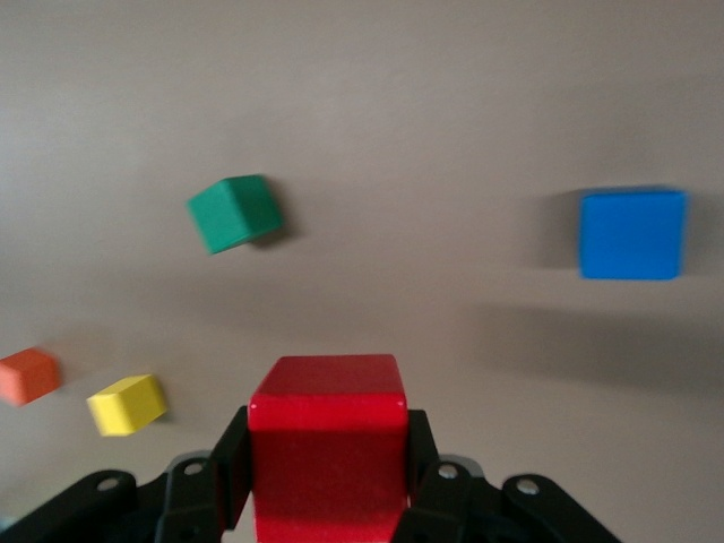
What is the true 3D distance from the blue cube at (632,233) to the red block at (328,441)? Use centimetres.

Approximately 20.8 cm.

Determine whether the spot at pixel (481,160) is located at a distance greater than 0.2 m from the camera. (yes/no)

Yes.

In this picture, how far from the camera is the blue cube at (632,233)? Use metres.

Approximately 0.244 m.

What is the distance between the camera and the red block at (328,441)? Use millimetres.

Approximately 137 mm.

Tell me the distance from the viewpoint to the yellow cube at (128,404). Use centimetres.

Approximately 49.1 cm.

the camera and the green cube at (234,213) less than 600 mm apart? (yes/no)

Yes.

